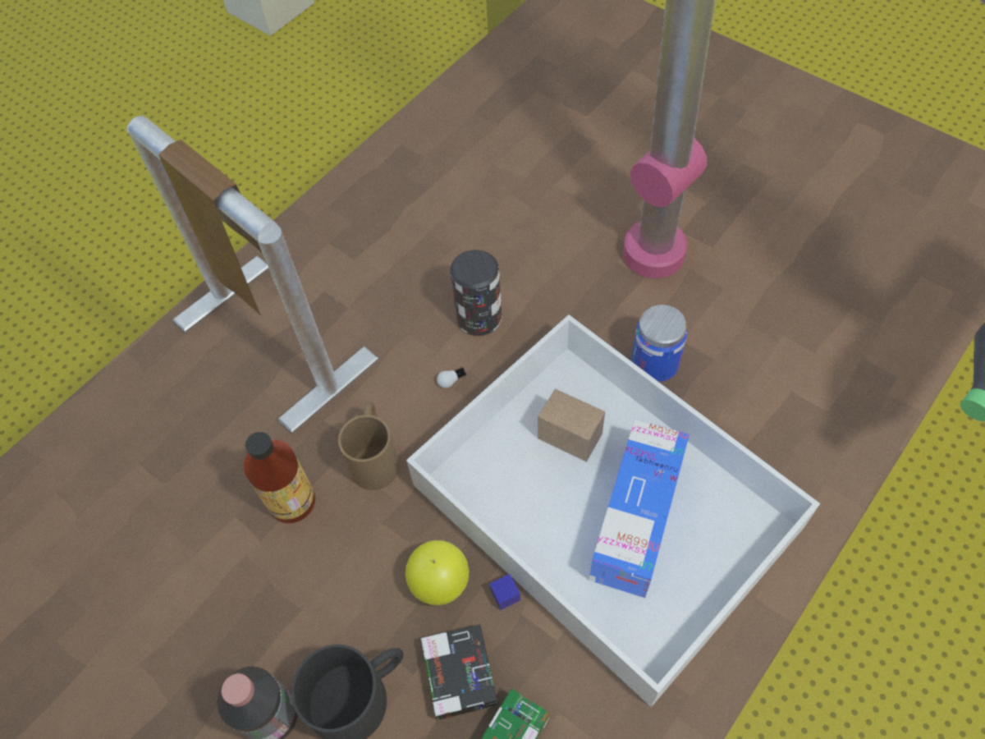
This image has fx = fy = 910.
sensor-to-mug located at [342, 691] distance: 41.6 inches
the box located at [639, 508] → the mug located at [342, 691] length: 16.1 inches
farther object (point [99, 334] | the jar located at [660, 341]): Point [99, 334]
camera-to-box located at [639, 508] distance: 42.7 inches
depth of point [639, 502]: 42.8 inches
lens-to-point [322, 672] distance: 41.7 inches
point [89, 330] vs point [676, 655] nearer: Point [676, 655]
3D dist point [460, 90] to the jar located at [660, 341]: 26.1 inches
